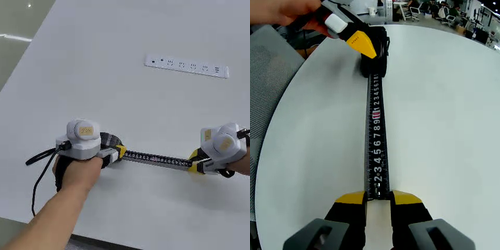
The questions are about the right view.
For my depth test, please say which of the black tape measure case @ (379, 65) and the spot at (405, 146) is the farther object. the black tape measure case @ (379, 65)
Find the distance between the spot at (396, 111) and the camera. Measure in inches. Around 6.7in.
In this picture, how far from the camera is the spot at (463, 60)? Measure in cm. Somewhere near 24.9cm.
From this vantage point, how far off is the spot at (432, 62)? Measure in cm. It's about 23.5cm away.
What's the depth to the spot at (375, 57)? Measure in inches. The depth is 7.2in.
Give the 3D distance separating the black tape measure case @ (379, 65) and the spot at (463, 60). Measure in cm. 26.3cm or so.
